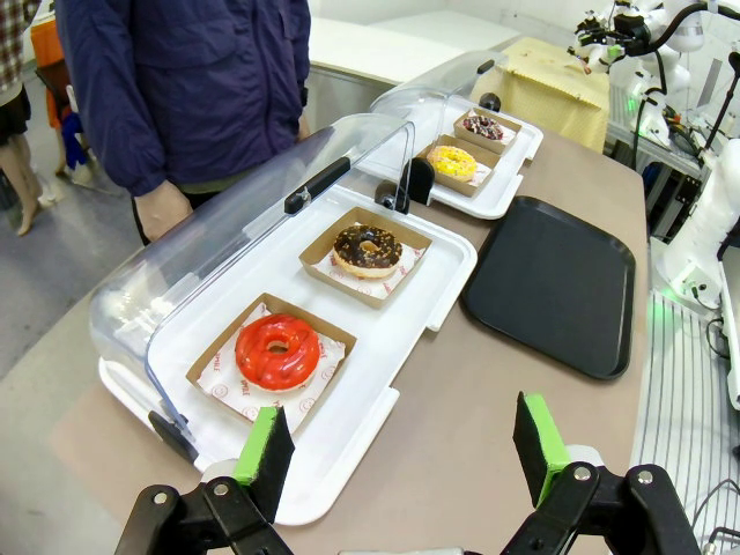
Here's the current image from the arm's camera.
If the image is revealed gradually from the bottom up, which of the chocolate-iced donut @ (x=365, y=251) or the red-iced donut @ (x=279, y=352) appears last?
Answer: the chocolate-iced donut
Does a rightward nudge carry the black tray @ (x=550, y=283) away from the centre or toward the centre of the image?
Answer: away from the centre
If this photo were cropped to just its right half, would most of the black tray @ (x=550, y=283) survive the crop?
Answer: yes
